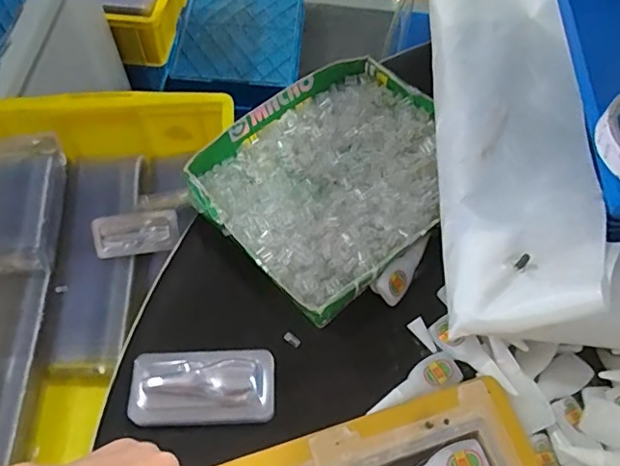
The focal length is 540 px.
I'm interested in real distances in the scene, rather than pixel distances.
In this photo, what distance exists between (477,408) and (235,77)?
1336 mm

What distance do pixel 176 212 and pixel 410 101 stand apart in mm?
356

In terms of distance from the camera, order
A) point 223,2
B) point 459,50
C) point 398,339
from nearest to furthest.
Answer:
point 398,339
point 459,50
point 223,2

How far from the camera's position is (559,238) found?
0.408 metres

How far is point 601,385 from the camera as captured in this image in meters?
0.448

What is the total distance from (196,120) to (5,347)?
412 millimetres

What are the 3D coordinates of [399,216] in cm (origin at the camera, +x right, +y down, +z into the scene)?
(8.4, -1.6, 51.4)

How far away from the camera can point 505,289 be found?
404 millimetres

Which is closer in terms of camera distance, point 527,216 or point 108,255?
point 527,216

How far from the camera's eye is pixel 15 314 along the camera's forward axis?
0.753 metres

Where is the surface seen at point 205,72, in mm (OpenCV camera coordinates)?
(-301, -461, 1562)

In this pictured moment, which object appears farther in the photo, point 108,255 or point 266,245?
point 108,255

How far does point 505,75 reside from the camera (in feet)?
1.663

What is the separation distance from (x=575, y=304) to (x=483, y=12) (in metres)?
0.324

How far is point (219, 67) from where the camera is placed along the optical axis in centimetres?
157.8

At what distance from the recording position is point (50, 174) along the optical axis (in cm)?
80.1

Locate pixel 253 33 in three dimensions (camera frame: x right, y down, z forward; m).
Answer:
(-0.176, -0.625, 1.698)

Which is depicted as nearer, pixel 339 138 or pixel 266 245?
pixel 266 245

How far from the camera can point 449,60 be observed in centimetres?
54.0

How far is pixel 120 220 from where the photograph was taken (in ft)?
2.487

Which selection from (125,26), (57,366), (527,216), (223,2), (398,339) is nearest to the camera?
(527,216)

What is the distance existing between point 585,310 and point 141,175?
2.285 feet

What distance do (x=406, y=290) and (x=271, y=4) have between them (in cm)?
150.1
